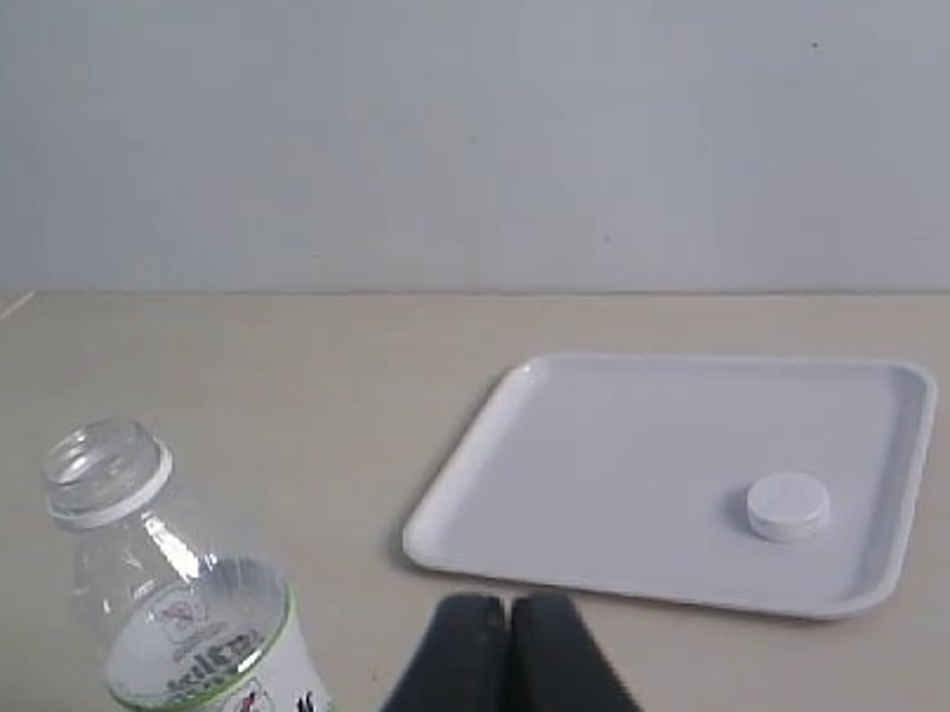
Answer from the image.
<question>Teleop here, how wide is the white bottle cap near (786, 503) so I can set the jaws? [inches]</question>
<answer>Approximately 1.6 inches</answer>
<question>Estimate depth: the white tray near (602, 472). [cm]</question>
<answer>Approximately 64.8 centimetres</answer>
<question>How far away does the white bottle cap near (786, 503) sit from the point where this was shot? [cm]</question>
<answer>Approximately 57.8 centimetres</answer>
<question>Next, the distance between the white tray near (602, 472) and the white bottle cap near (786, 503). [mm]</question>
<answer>Approximately 110 millimetres</answer>
